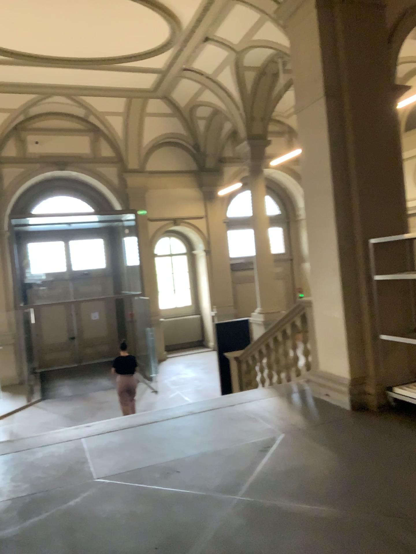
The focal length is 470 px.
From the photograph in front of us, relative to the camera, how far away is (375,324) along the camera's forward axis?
468 cm

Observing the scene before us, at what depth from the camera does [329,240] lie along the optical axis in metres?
4.87

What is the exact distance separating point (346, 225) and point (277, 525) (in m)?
2.92

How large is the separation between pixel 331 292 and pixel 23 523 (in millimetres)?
3496

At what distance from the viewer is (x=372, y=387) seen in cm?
466

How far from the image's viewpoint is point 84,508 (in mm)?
3082

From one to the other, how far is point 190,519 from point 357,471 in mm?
1228

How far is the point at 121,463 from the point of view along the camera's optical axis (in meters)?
3.74

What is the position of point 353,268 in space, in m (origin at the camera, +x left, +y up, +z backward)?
(-1.43, 0.07, -4.66)

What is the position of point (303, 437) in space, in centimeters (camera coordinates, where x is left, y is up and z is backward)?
(-80, -137, -396)

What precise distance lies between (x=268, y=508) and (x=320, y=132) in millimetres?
3515

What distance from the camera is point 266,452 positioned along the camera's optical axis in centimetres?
372

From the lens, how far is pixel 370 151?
4.60 metres

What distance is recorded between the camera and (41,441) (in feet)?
14.5

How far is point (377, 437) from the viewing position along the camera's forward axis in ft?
12.6

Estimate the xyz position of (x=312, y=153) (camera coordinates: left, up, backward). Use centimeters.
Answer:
(-106, 125, -480)

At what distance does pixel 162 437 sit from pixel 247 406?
1070 mm
